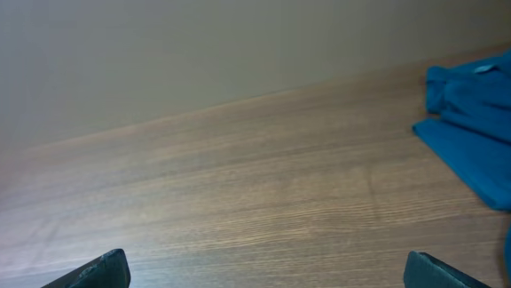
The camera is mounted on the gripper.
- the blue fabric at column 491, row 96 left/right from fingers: right 11.0 inches
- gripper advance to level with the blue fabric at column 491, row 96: 11.6 inches
